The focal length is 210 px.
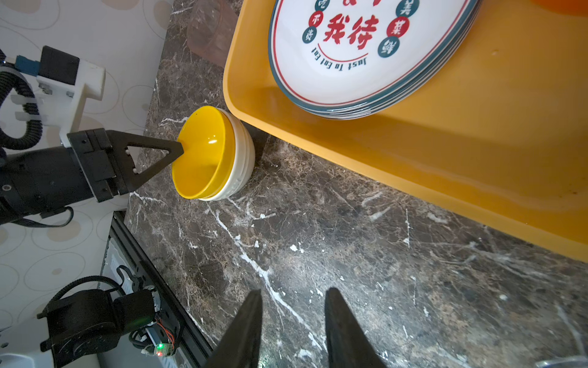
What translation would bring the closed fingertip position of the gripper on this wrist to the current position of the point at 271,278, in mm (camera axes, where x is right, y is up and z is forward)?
(-30, -71, 184)

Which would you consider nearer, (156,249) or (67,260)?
(156,249)

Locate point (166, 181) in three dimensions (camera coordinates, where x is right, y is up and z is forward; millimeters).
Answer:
(-277, 2, 445)

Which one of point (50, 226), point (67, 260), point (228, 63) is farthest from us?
point (67, 260)

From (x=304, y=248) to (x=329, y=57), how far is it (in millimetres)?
206

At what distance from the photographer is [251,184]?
12.18 inches

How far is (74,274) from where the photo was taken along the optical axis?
563mm

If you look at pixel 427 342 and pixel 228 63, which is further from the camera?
pixel 228 63

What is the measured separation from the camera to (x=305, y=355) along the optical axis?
245mm

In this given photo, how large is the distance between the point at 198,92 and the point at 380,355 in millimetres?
466

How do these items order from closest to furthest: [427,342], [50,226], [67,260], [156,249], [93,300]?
[427,342] < [93,300] < [156,249] < [50,226] < [67,260]

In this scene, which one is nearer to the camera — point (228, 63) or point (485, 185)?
point (485, 185)

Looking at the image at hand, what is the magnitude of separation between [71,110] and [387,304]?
0.37m

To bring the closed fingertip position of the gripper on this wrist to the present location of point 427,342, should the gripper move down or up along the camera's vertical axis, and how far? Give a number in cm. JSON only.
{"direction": "down", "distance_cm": 8.4}

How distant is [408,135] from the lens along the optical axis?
0.20 metres

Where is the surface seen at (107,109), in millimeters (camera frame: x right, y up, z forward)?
(-456, 167, 502)

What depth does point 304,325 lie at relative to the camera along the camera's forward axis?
24.8 cm

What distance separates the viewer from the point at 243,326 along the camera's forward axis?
0.230 ft

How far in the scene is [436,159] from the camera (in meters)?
0.18

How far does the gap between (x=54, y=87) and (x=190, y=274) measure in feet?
1.00

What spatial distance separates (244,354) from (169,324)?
0.44 m

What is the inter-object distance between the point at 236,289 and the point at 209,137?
0.704ft

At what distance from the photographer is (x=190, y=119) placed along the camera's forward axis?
27.6cm

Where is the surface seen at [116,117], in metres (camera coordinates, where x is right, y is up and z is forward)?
(-0.450, 0.153, 0.520)

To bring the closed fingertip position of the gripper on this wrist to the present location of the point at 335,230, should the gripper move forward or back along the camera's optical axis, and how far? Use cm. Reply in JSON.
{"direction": "forward", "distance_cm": 14.0}

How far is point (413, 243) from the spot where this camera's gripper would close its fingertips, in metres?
0.15

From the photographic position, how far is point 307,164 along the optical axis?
26.1 centimetres
